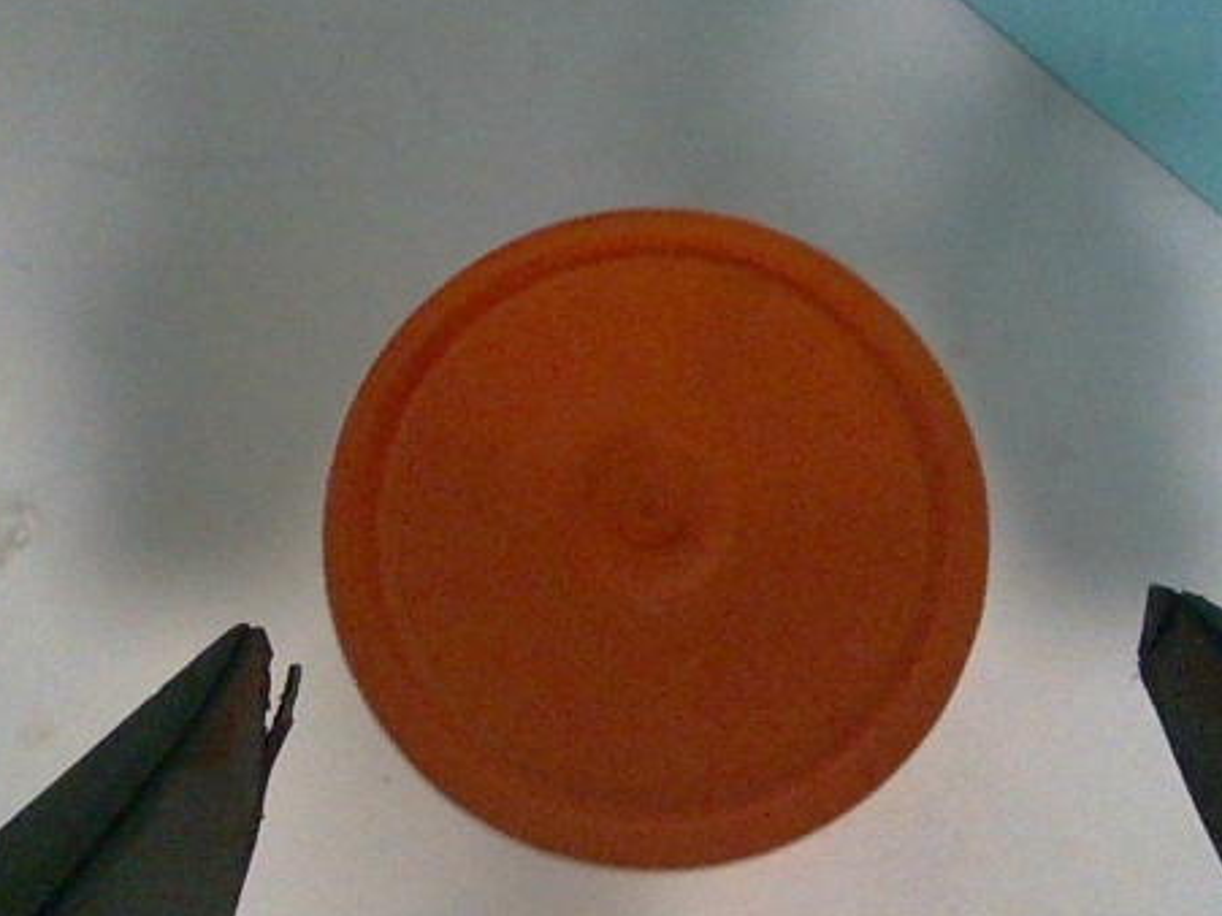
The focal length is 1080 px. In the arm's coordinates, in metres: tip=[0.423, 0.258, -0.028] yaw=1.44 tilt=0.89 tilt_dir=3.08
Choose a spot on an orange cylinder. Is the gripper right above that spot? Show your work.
Orange cylinder: pixel (659, 532)
Where the gripper would land: (661, 634)
Error right in the image ~ 0.000 m
Error up in the image ~ 0.003 m
Image right, in the arm's axes = (cos(yaw), sin(yaw)) = (cos(1.44), sin(1.44)) = (0.130, 0.991)
Image up, in the arm's axes = (-sin(yaw), cos(yaw)) = (-0.991, 0.130)
Move = error right * image right + error up * image up = 0.000 * (0.130, 0.991) + 0.003 * (-0.991, 0.130) = (-0.003, 0.000) m
New position = tip + move = (0.423, 0.258) + (-0.003, 0.000) = (0.420, 0.258) m
Distance to move = sqrt((-0.003)**2 + 0.000**2) = 0.003 m
Lined up (within 0.02 m)? 0.003 < 0.02, so yes
